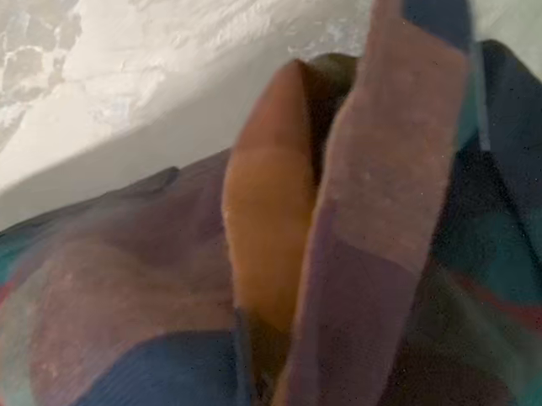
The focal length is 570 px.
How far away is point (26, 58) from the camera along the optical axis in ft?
1.055

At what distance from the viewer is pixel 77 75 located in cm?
30.9

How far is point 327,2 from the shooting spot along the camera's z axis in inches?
10.39

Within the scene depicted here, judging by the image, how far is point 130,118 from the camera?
0.972 feet

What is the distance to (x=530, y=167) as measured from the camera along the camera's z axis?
0.680 ft

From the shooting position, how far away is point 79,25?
310mm

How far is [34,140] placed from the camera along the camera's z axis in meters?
0.316
